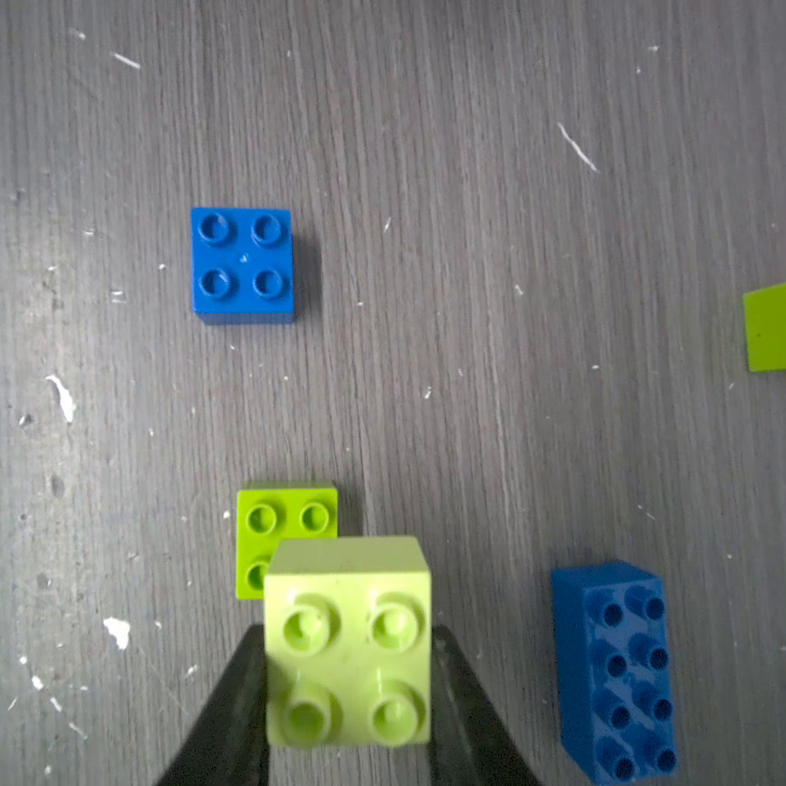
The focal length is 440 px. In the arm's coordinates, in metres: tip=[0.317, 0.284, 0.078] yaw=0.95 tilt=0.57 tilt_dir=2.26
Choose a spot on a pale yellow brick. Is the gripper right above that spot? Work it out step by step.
Pale yellow brick: at (348, 640)
Where the gripper would land: (365, 647)
Error right in the picture ≈ -0.005 m
Error up in the picture ≈ 0.007 m
Picture right, in the arm's axes = (cos(yaw), sin(yaw)) = (cos(0.95), sin(0.95)) = (0.582, 0.813)
Picture up, in the arm's axes = (-sin(yaw), cos(yaw)) = (-0.813, 0.582)
Move = error right × picture right + error up × picture up = -0.005 × (0.582, 0.813) + 0.007 × (-0.813, 0.582) = (-0.009, 0.000) m
Target = tip + move = (0.317, 0.284) + (-0.009, 0.000) = (0.308, 0.284) m
Length of the move = √((-0.009)² + 0.000²) = 0.009 m
Lined up (within 0.02 m)? 0.009 < 0.02, so yes
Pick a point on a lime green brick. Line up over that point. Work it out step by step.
Lime green brick: at (271, 524)
Where the gripper would land: (365, 647)
Error right in the picture ≈ -0.022 m
Error up in the picture ≈ 0.017 m
Picture right, in the arm's axes = (cos(yaw), sin(yaw)) = (cos(0.95), sin(0.95)) = (0.582, 0.813)
Picture up, in the arm's axes = (-sin(yaw), cos(yaw)) = (-0.813, 0.582)
Move = error right × picture right + error up × picture up = -0.022 × (0.582, 0.813) + 0.017 × (-0.813, 0.582) = (-0.027, -0.008) m
Target = tip + move = (0.317, 0.284) + (-0.027, -0.008) = (0.290, 0.276) m
Length of the move = √((-0.027)² + (-0.008)²) = 0.028 m
Lined up to begin with (within 0.02 m)? 0.028 ≥ 0.02, so no
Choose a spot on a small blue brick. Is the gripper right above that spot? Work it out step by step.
Small blue brick: at (243, 264)
Where the gripper would land: (365, 647)
Error right in the picture ≈ -0.032 m
Error up in the picture ≈ 0.094 m
Picture right, in the arm's axes = (cos(yaw), sin(yaw)) = (cos(0.95), sin(0.95)) = (0.582, 0.813)
Picture up, in the arm's axes = (-sin(yaw), cos(yaw)) = (-0.813, 0.582)
Move = error right × picture right + error up × picture up = -0.032 × (0.582, 0.813) + 0.094 × (-0.813, 0.582) = (-0.095, 0.029) m
Target = tip + move = (0.317, 0.284) + (-0.095, 0.029) = (0.222, 0.313) m
Length of the move = √((-0.095)² + 0.029²) = 0.099 m
Lined up (within 0.02 m)? 0.099 ≥ 0.02, so no
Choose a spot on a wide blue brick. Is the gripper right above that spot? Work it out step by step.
Wide blue brick: at (616, 669)
Where the gripper would land: (365, 647)
Error right in the picture ≈ 0.095 m
Error up in the picture ≈ -0.031 m
Picture right, in the arm's axes = (cos(yaw), sin(yaw)) = (cos(0.95), sin(0.95)) = (0.582, 0.813)
Picture up, in the arm's axes = (-sin(yaw), cos(yaw)) = (-0.813, 0.582)
Move = error right × picture right + error up × picture up = 0.095 × (0.582, 0.813) + (-0.031) × (-0.813, 0.582) = (0.080, 0.059) m
Target = tip + move = (0.317, 0.284) + (0.080, 0.059) = (0.397, 0.343) m
Length of the move = √(0.080² + 0.059²) = 0.099 m
Lined up (within 0.02 m)? 0.099 ≥ 0.02, so no
